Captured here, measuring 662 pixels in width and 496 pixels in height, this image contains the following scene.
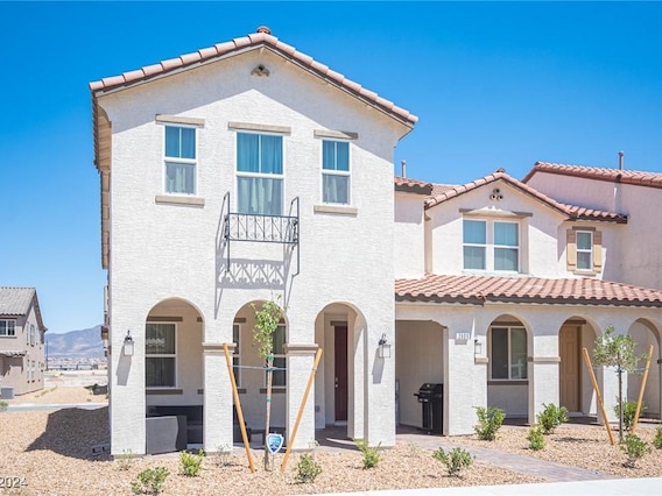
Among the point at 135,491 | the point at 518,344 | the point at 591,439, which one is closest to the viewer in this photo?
the point at 135,491

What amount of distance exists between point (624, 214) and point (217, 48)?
1480 cm

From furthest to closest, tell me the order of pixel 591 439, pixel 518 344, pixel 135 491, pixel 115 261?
pixel 518 344
pixel 591 439
pixel 115 261
pixel 135 491

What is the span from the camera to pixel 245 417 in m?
21.1

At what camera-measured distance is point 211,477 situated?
14313mm

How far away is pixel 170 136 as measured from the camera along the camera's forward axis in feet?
55.2

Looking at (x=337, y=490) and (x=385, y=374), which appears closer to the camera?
(x=337, y=490)

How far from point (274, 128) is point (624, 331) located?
36.5ft

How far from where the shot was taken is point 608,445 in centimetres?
1848

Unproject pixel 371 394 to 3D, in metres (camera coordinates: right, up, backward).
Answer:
(0.85, -3.10, -18.00)

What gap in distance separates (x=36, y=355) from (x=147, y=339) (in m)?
41.9

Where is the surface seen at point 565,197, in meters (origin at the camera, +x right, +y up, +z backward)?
(7.78, 1.68, -28.08)

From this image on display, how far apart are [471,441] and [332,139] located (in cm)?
749

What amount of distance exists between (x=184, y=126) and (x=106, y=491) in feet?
23.9

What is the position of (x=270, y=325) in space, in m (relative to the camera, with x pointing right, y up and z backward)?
(-1.06, -1.37, -15.02)

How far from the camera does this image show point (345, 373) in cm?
2250

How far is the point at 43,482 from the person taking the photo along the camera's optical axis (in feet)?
45.4

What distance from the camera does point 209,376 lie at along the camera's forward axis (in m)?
16.7

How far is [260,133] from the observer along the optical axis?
57.0ft

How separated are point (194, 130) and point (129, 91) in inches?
56.9

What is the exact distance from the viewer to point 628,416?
20985 mm

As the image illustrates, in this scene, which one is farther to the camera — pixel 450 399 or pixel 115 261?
pixel 450 399
